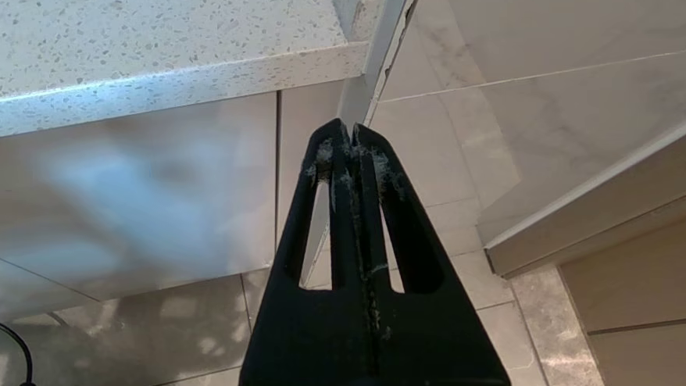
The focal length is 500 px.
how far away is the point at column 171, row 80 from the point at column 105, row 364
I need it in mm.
~829 millimetres

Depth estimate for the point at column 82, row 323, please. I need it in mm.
It's roughly 937 millimetres from the lens.

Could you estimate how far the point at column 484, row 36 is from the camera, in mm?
Maybe 302 millimetres.

